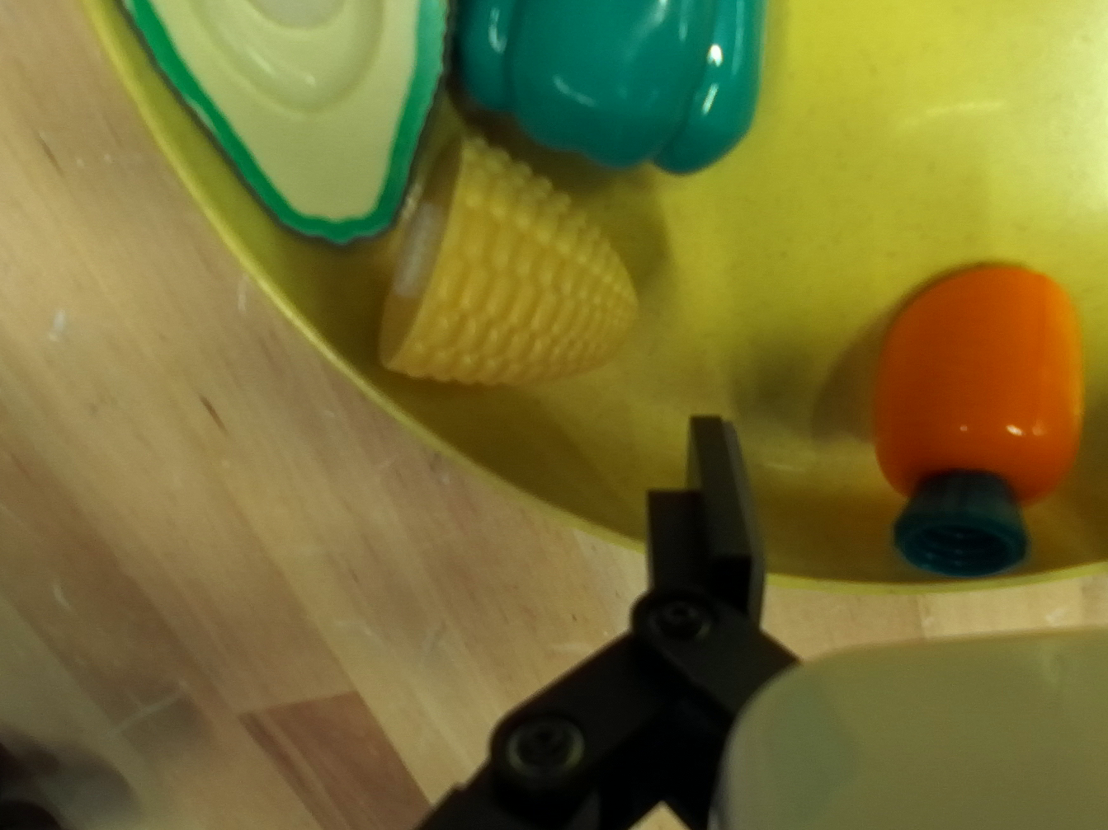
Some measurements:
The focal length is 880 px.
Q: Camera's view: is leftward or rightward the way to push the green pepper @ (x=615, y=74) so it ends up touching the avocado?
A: leftward
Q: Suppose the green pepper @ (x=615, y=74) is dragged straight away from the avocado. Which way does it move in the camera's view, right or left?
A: right
